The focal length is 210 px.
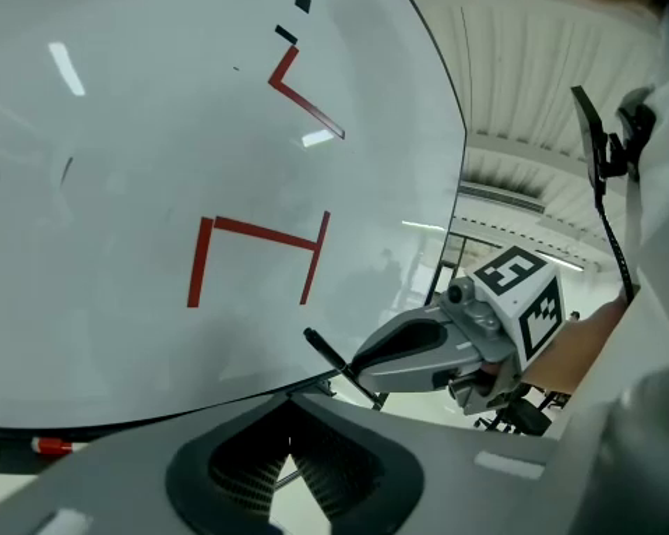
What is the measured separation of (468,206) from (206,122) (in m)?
5.390

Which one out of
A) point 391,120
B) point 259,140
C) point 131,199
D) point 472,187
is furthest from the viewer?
point 472,187

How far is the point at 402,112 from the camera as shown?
0.353 metres

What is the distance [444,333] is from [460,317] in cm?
2.2

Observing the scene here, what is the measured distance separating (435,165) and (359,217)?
36.9 centimetres

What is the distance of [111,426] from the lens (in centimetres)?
9.5

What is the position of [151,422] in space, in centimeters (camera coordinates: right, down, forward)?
(-18.5, 16.1, 13.1)

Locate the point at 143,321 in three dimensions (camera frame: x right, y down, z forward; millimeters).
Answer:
(-153, 41, 123)

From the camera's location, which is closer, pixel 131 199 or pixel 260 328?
pixel 131 199

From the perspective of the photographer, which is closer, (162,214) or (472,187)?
(162,214)

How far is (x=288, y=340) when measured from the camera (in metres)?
0.267

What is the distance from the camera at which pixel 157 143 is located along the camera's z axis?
109 millimetres

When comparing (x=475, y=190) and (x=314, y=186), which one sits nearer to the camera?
(x=314, y=186)

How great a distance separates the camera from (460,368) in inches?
5.97

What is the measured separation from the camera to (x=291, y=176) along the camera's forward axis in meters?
0.209

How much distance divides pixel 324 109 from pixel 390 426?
28.6 cm

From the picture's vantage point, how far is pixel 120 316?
0.354ft

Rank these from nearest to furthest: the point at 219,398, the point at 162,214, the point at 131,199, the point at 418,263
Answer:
the point at 131,199 < the point at 162,214 < the point at 219,398 < the point at 418,263

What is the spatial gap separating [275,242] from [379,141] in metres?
0.237

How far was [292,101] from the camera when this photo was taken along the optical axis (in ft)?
0.611

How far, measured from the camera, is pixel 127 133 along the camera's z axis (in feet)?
0.297

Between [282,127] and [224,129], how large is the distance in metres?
0.061

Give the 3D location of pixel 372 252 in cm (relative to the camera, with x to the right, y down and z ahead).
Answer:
(6.6, -2.7, 37.6)
